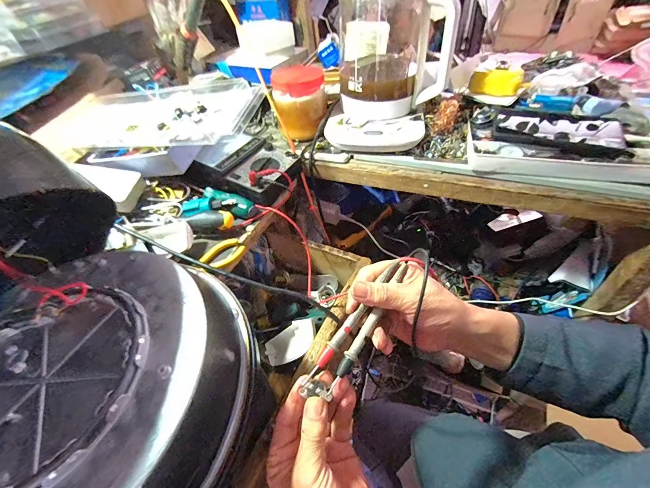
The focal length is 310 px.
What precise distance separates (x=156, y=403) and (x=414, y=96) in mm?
558

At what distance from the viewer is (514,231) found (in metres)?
0.712

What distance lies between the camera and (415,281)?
307mm

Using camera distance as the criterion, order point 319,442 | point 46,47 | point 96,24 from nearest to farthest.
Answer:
point 319,442, point 46,47, point 96,24

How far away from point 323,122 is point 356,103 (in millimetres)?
66

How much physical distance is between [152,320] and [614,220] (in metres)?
0.562

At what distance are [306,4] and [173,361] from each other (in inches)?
39.63

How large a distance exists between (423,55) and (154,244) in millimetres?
503

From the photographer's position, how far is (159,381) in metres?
0.226

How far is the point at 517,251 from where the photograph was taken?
721 mm

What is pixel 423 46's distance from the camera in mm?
488

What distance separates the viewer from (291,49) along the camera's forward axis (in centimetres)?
69.6

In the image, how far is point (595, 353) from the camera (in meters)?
0.312

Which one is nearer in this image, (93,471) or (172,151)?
(93,471)

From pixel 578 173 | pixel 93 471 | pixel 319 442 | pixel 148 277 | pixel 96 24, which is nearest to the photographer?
pixel 93 471

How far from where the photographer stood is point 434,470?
452 mm

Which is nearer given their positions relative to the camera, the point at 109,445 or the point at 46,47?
the point at 109,445

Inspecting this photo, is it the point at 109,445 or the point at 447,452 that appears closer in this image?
the point at 109,445

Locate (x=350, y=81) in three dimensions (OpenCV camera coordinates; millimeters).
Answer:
(43, -273, 516)

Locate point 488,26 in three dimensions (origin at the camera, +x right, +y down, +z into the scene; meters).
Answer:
(1.173, -1.551, 2.197)

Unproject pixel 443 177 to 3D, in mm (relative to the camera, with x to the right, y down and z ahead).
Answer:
(183, -103, 475)

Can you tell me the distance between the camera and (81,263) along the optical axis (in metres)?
0.318

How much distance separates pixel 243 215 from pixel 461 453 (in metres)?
0.477
